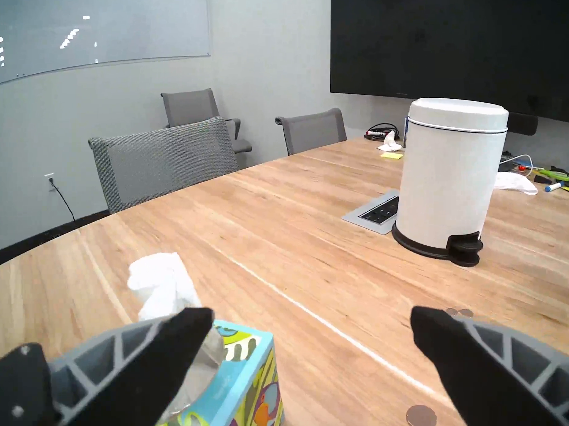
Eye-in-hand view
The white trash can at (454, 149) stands 264 mm high.
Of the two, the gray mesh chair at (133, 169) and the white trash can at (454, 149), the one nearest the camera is the white trash can.
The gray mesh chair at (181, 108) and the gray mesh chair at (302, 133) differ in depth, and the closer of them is the gray mesh chair at (302, 133).
